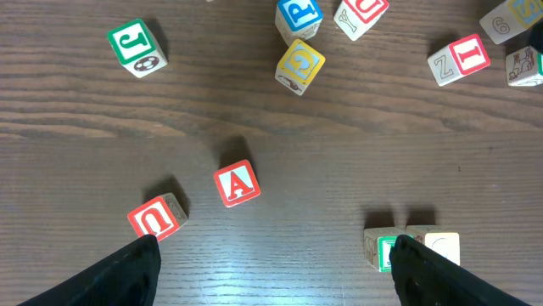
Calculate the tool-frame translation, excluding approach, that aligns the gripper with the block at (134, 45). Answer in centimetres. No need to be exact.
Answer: Left 11 centimetres / up 5 centimetres.
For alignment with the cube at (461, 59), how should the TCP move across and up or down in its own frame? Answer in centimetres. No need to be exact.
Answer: Right 16 centimetres / up 4 centimetres.
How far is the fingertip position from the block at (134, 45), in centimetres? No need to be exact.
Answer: 20 centimetres.
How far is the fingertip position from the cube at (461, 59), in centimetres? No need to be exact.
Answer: 24 centimetres.
